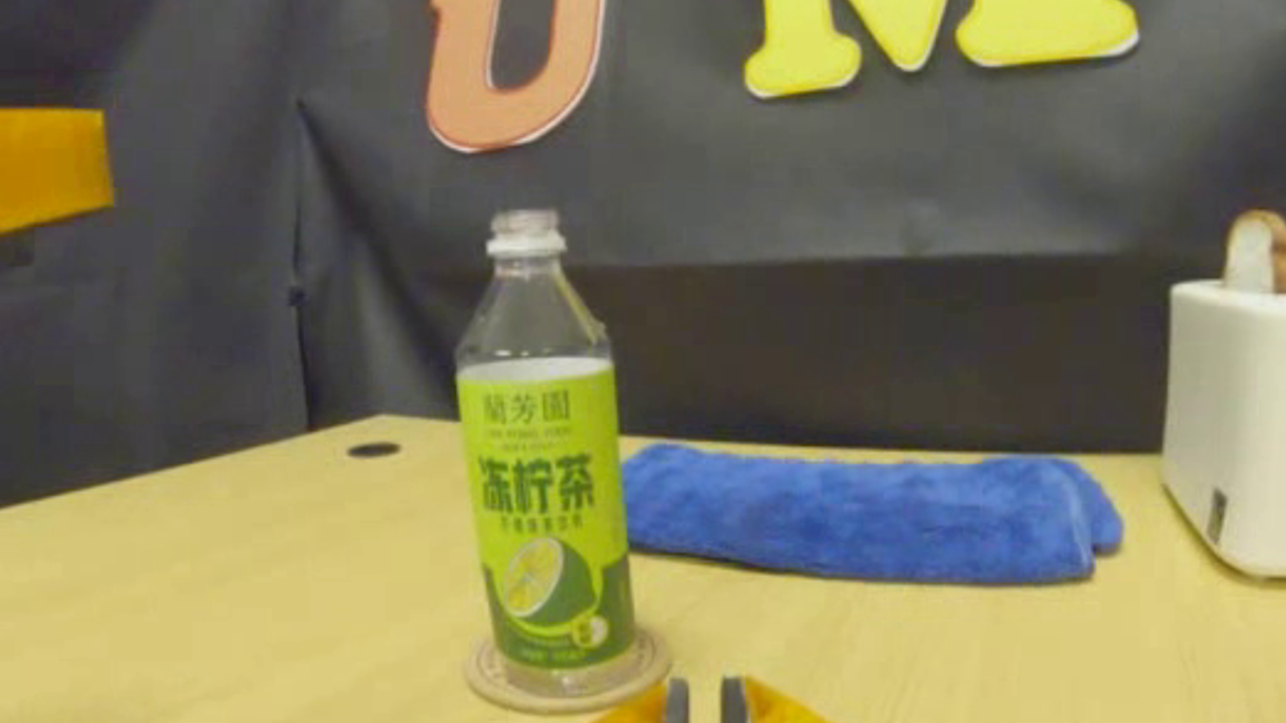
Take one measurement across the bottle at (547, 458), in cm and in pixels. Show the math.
Actual size ≈ 5.6 cm
Opposite edges: (468, 463), (619, 454)
Size in the image = √((619 − 468)² + (463 − 454)²) = 151 px
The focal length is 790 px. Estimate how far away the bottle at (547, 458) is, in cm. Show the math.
Distance from the camera = focal length × actual size / size in the image = 790 × 5.6 / 151 = 29.3 cm
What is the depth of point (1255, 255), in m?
0.405
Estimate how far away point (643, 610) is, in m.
0.382
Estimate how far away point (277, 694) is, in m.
0.282
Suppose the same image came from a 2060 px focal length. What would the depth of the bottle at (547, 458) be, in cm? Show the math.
Distance from the camera = focal length × actual size / size in the image = 2060 × 5.6 / 151 = 76.4 cm
